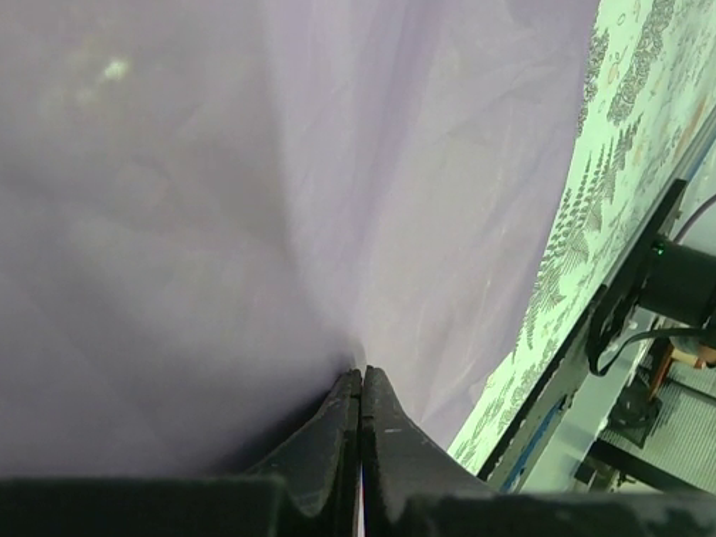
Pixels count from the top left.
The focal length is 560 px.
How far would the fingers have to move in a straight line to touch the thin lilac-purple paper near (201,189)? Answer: That's about 0.078 metres.
